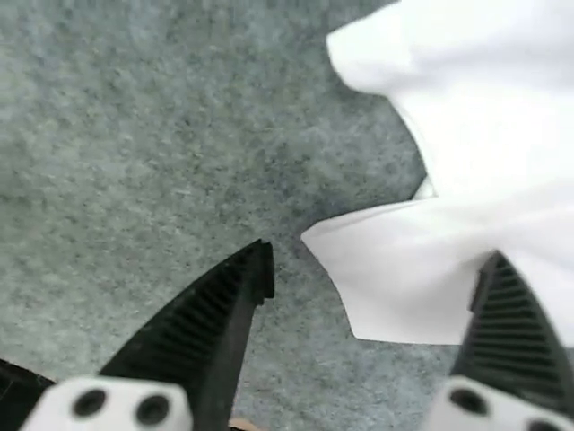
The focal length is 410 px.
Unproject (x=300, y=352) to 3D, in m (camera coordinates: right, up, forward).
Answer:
(0.008, -0.060, 0.172)

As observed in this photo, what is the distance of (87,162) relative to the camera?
0.129 m

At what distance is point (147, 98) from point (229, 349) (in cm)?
7.2

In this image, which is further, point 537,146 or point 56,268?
point 56,268

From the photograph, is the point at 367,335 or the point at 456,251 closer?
the point at 456,251

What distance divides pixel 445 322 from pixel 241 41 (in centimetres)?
11.9

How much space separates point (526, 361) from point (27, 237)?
158 millimetres

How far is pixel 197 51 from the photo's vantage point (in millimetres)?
107

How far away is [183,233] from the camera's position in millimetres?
142

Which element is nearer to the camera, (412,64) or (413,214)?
(412,64)

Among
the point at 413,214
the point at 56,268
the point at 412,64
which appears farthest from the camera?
the point at 56,268

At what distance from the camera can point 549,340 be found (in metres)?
0.085

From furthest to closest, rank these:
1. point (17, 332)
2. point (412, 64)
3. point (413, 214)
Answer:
point (17, 332) > point (413, 214) > point (412, 64)

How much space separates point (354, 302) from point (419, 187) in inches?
2.04

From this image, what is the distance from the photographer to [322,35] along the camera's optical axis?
0.101 meters

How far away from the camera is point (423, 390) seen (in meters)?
0.179

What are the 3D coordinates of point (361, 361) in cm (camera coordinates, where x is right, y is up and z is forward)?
(3.3, -6.4, 17.1)

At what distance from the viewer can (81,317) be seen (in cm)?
17.1

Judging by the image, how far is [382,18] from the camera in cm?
9.3

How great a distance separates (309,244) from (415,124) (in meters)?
0.052

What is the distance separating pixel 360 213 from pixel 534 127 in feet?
0.172

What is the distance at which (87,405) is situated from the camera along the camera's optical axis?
7.5 cm

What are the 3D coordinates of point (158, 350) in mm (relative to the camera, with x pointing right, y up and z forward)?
(-27, -31, 89)
